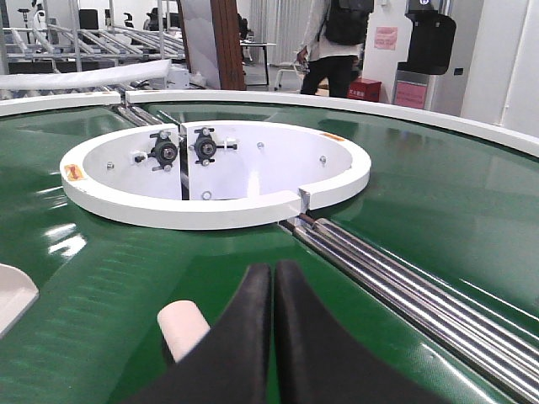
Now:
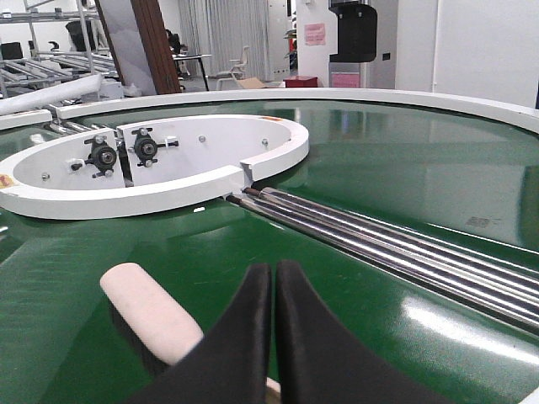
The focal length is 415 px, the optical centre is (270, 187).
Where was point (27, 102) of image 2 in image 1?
[99, 79]
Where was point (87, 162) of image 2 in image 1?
[149, 156]
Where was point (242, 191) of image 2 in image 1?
[296, 216]
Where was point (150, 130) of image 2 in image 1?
[212, 130]
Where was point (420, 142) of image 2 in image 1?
[488, 188]
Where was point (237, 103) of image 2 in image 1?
[298, 108]
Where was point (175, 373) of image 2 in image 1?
on the gripper
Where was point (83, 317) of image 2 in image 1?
[135, 340]
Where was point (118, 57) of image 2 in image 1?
[188, 43]
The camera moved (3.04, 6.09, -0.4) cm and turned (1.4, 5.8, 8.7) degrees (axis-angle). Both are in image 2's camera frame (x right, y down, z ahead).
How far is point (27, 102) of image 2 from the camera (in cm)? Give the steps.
In image 1: (99, 79)
Lens distortion: small
Corrected for the turn = (99, 79) rotated by (-1.4, -5.8, -8.7) degrees = (34, 116)
Shift in y = 116 - 102 = 14 px
Pixels from centre = 116 - 187 = -71 px
Depth = (focal length * move down - pixels from centre * move ahead) / shift = (415 * 6.09 - (-71) * (-0.4)) / 14 = (2527.35 - 28.4) / 14 = 2498.95 / 14 = 178.5 cm
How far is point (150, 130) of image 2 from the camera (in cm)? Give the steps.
In image 1: (212, 130)
Lens distortion: small
Corrected for the turn = (212, 130) rotated by (-1.4, -5.8, -8.7) degrees = (161, 152)
Shift in y = 152 - 130 = 22 px
Pixels from centre = 152 - 187 = -35 px
Depth = (focal length * move down - pixels from centre * move ahead) / shift = (415 * 6.09 - (-35) * (-0.4)) / 22 = (2527.35 - 14) / 22 = 2513.35 / 22 = 114.2 cm
